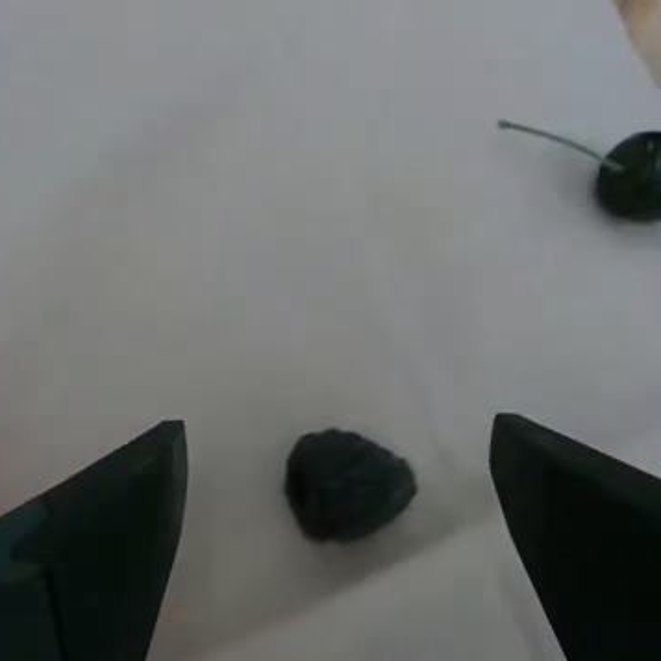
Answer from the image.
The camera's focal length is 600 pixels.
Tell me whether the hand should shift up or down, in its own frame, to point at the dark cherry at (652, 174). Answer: up
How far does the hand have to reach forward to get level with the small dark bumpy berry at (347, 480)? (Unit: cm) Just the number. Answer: 1.1
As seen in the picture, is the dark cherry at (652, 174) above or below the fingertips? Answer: above
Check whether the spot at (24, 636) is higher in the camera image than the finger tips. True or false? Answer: false
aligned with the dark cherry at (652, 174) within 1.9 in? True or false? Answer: false
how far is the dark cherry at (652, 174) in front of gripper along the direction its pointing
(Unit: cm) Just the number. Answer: 6.3
